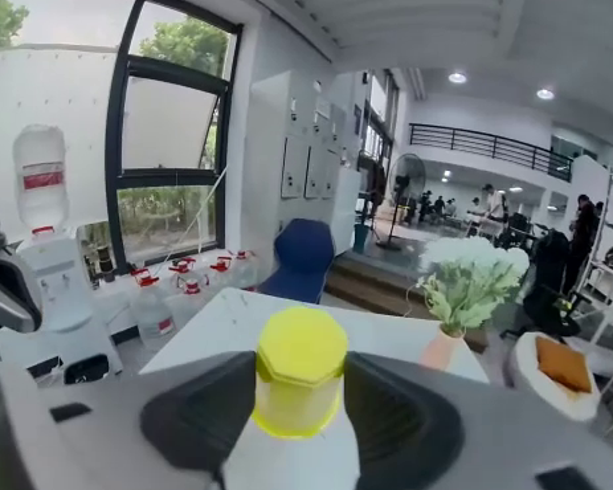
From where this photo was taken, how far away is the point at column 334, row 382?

As far as I can tell, the point at column 334, row 382 is 0.3 feet from the camera.

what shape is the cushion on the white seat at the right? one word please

square

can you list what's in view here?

there's a yellow-topped container in the gripper, a white table, a vase of white flowers, a blue chair, water bottles, a water dispenser, lockers, a standing fan and some people in the back.

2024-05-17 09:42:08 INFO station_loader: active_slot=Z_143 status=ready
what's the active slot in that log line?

Z_143

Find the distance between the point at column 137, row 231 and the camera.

The point at column 137, row 231 has a depth from the camera of 4.3 feet.

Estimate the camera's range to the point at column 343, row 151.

In camera coordinates, the point at column 343, row 151 has a depth of 6.5 feet.

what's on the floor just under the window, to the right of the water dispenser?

big clear water jugs

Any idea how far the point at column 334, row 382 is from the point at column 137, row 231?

Measured in 3D, the distance from the point at column 334, row 382 to the point at column 137, row 231 is 6.0 feet.

